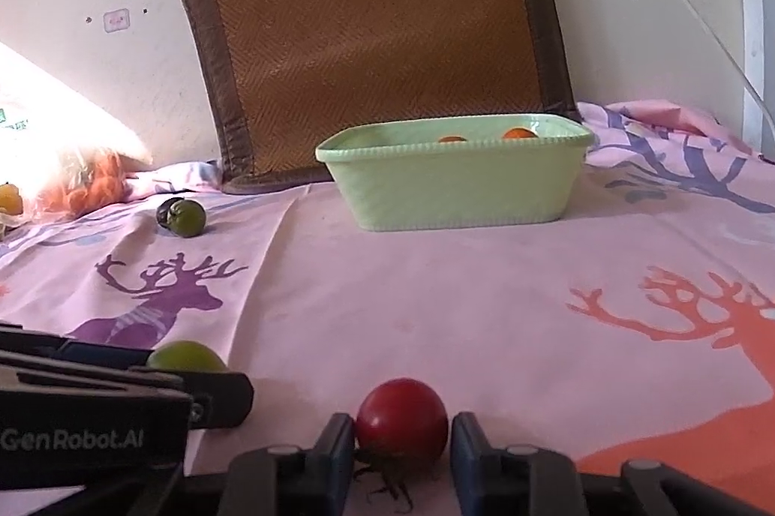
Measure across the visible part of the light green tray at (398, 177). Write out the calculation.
Real size ≈ 14.8 cm
Opposite edges: (334, 179), (581, 165)
Size in the image = √((581 − 334)² + (179 − 165)²) = 247 px
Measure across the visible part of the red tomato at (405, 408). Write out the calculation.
Real size ≈ 2.0 cm
Opposite edges: (395, 455), (412, 380)
Size in the image = √((412 − 395)² + (455 − 380)²) = 77 px
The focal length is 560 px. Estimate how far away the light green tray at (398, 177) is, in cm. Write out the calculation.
Distance = focal length × real size / size in the image = 560 × 14.8 / 247 = 33.6 cm
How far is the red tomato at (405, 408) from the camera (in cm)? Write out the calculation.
Distance = focal length × real size / size in the image = 560 × 2.0 / 77 = 14.5 cm
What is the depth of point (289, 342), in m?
0.23
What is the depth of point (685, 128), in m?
0.55
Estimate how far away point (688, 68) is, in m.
0.57
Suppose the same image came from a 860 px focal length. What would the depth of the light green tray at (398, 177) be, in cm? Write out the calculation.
Distance = focal length × real size / size in the image = 860 × 14.8 / 247 = 51.5 cm
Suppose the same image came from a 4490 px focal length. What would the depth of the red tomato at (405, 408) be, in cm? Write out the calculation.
Distance = focal length × real size / size in the image = 4490 × 2.0 / 77 = 116.6 cm
